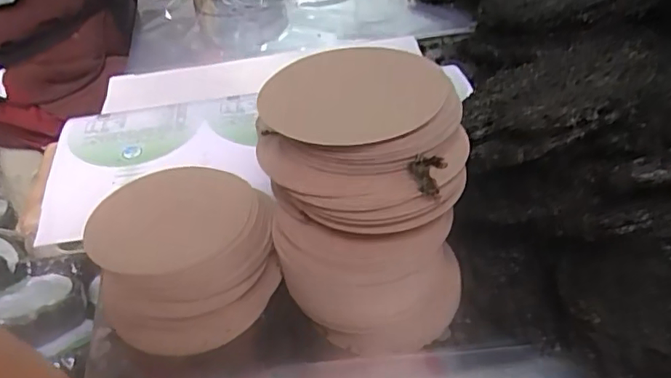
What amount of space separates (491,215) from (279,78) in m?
0.212

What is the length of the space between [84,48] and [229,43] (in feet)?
0.849

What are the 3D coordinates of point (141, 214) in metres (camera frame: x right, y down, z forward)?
(-0.168, 0.022, 0.502)

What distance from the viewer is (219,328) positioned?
0.467 meters

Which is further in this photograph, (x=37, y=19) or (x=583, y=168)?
(x=37, y=19)

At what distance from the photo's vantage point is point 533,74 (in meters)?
0.574

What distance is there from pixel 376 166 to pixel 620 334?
19.9 centimetres

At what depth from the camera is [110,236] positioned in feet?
1.579

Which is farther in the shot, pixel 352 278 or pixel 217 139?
pixel 217 139

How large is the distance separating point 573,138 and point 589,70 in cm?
10.3

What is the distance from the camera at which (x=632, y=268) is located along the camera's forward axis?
44.2 cm

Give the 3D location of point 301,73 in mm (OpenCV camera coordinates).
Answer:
(-29, -97, 487)

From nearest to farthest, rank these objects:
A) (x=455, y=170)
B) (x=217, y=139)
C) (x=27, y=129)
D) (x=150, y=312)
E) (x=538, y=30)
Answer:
(x=455, y=170) < (x=150, y=312) < (x=217, y=139) < (x=538, y=30) < (x=27, y=129)

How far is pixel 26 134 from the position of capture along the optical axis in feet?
3.381

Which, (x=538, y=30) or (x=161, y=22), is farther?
(x=161, y=22)

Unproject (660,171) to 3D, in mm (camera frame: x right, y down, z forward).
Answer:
(232, -13, 413)

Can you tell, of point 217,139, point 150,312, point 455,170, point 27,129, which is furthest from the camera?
point 27,129

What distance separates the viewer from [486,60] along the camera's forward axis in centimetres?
77.8

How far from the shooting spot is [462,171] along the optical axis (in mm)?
419

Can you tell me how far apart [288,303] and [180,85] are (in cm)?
52.3

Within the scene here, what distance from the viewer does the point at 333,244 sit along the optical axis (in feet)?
1.432

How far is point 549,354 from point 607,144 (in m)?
0.172

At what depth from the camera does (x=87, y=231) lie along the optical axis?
492 mm
